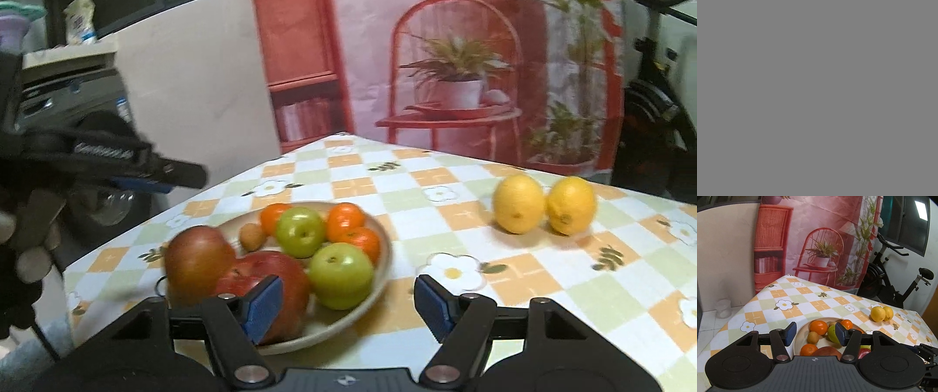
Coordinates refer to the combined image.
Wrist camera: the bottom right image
### Say which is nearer to the lens: point (770, 325) or point (907, 323).
point (770, 325)

### I need to know: is point (903, 297) over 40 cm from the camera? Answer yes or no.
yes

### Of point (884, 299) and point (807, 251), which lies nearer to the camera?
point (807, 251)

